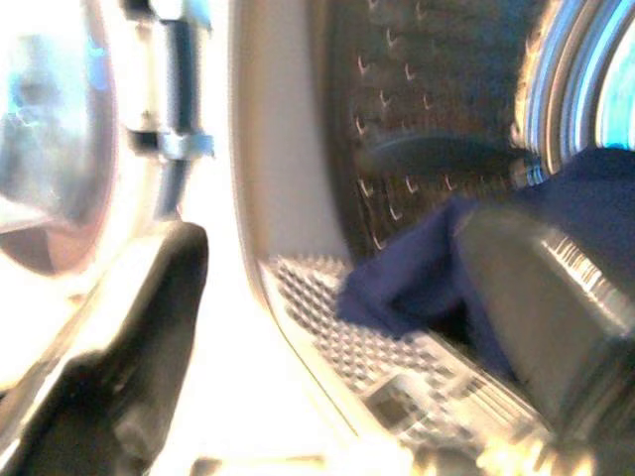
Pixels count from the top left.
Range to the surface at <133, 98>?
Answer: Roughly 27.6 centimeters
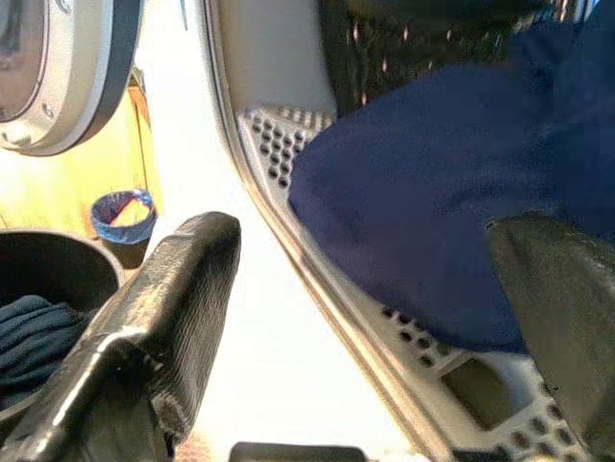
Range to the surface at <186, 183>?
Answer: Roughly 25.2 centimeters
